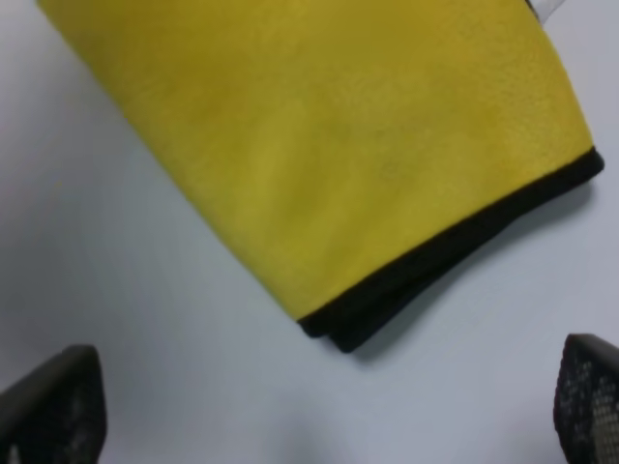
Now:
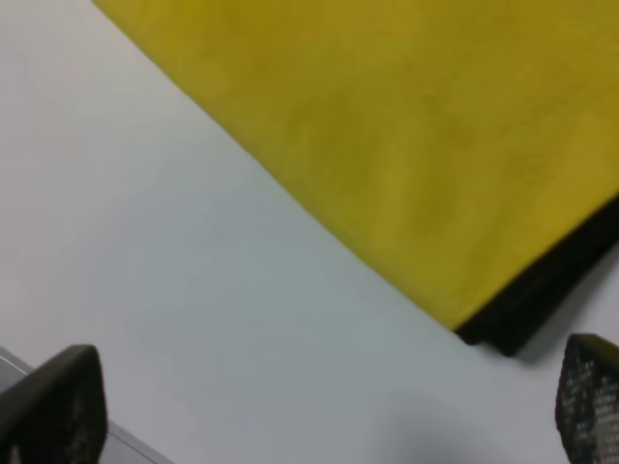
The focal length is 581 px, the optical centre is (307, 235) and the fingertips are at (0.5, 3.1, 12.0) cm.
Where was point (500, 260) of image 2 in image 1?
[353, 262]
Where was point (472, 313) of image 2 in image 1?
[320, 307]
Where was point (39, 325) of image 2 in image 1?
out of view
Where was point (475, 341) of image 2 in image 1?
[317, 334]
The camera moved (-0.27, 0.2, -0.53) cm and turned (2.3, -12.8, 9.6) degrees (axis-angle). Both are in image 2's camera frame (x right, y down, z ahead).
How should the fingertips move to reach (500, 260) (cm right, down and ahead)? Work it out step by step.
Same point in image 1: (353, 262)
Lens distortion: small
Without the rotation = (353, 262) rotated by (-2.3, 12.8, -9.6) degrees = (494, 267)
Parallax in y = 267 - 260 = 7 px, too small to triangulate
Depth by eye ≈ 20.7 cm
Right of the camera = (x - centre x) * depth / focal length = (500 - 307) * 20.7 / 581 = 6.9 cm
Down from the camera = (y - centre y) * depth / focal length = (260 - 235) * 20.7 / 581 = 0.9 cm
From the fingertips = (right, down, depth) - fingertips = (6.9, 0.9, 20.7) - (0.5, 3.1, 12.0) = (6.4, -2.2, 8.7) cm
Between the fingers? no
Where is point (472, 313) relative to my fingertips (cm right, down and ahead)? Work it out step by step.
Same point in image 1: (320, 307)
Lens distortion: small
Without the rotation = (320, 307) rotated by (-2.3, 12.8, -9.6) degrees = (467, 319)
Parallax in y = 319 - 313 = 6 px, too small to triangulate
Depth by eye ≈ 20.9 cm
Right of the camera = (x - centre x) * depth / focal length = (472 - 307) * 20.9 / 581 = 5.9 cm
Down from the camera = (y - centre y) * depth / focal length = (313 - 235) * 20.9 / 581 = 2.8 cm
From the fingertips = (right, down, depth) - fingertips = (5.9, 2.8, 20.9) - (0.5, 3.1, 12.0) = (5.4, -0.3, 8.9) cm
Between the fingers? no
